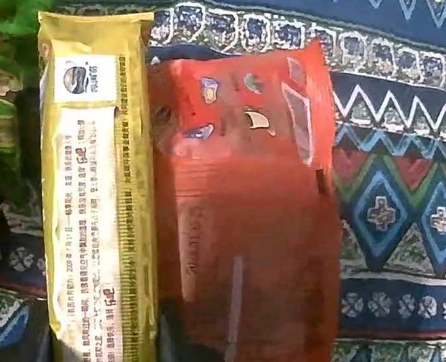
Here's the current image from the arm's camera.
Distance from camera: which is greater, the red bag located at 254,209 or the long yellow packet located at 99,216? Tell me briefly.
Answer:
The red bag is farther.
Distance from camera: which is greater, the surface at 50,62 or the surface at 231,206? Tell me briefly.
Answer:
The surface at 231,206 is farther.
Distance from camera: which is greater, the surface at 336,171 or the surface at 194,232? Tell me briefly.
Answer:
The surface at 336,171 is farther.
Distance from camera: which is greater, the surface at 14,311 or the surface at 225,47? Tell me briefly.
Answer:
The surface at 225,47 is farther.
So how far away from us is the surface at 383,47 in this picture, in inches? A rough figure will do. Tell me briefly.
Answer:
Around 8 inches.
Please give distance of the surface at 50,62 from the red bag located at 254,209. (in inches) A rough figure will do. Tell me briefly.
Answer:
Straight line: 3 inches.
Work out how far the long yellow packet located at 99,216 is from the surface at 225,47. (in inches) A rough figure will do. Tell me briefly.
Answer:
That's roughly 5 inches.
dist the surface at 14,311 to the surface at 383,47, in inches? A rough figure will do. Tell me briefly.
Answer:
approx 9 inches
